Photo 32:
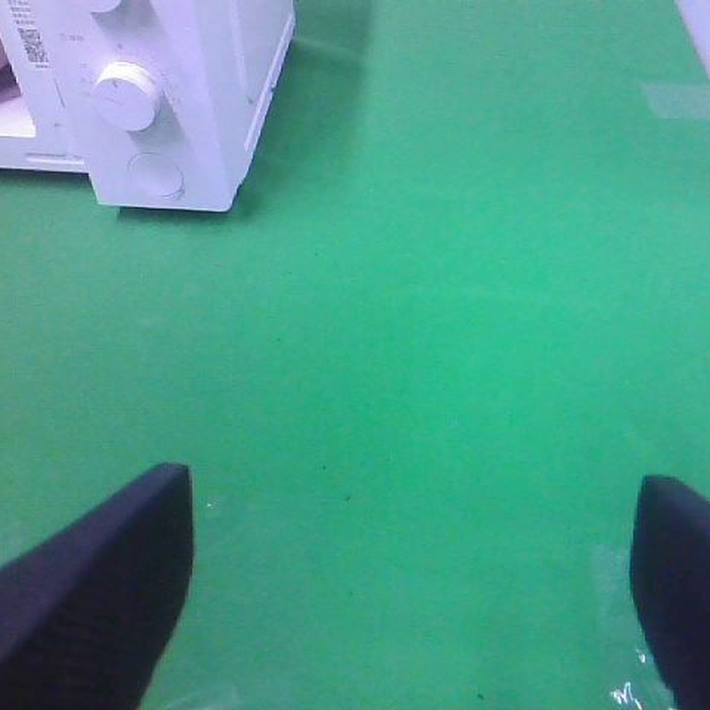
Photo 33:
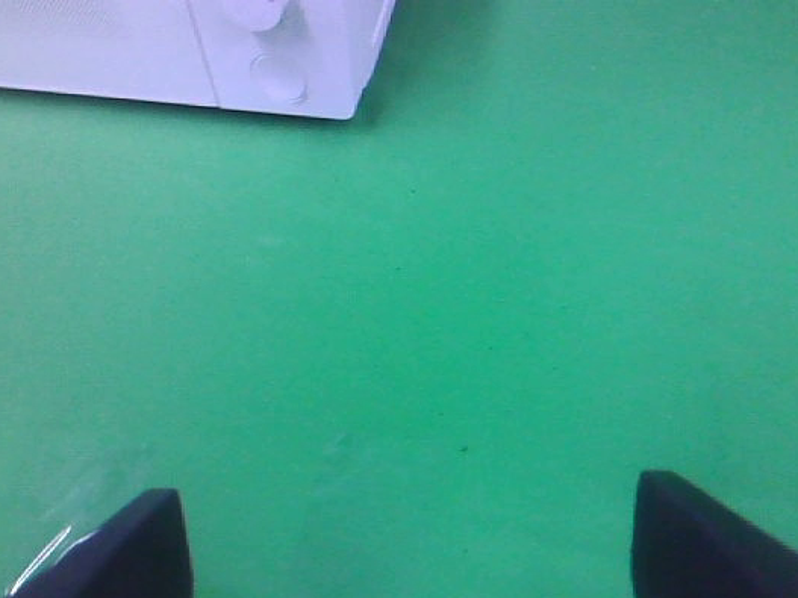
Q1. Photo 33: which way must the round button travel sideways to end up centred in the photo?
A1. Right.

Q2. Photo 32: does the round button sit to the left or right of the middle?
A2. Left.

